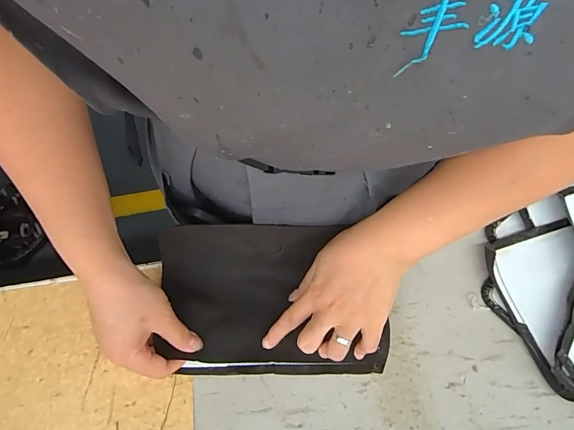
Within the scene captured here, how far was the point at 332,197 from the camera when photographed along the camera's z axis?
0.307 m

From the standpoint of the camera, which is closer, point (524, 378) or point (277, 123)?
point (277, 123)

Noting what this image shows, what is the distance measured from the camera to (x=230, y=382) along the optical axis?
1.074ft

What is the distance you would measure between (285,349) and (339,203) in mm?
147

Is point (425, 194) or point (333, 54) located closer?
point (333, 54)

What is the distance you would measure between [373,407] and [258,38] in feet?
1.040

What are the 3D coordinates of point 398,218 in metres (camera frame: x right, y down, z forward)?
(0.084, 0.003, 0.269)

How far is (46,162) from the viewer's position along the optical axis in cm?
25.6

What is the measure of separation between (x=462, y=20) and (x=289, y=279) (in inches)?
11.08

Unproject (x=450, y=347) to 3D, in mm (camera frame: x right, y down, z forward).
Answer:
(154, 126, 336)

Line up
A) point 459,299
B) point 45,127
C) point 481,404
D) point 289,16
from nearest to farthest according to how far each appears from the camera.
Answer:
point 289,16, point 45,127, point 481,404, point 459,299

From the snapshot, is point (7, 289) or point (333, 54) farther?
point (7, 289)

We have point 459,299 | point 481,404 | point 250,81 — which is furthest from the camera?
point 459,299

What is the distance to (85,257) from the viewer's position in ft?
0.885

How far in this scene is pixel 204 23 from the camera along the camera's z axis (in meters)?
0.114

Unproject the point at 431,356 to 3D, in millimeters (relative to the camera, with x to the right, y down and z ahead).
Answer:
(136, 133, 333)

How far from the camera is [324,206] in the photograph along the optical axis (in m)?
0.314

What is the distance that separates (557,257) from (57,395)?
499mm

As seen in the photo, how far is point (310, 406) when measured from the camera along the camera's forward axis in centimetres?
31.8

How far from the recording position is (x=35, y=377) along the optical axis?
1.102 ft

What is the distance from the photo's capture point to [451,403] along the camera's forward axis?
316mm

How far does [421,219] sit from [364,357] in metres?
0.154

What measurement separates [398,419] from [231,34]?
1.080 feet
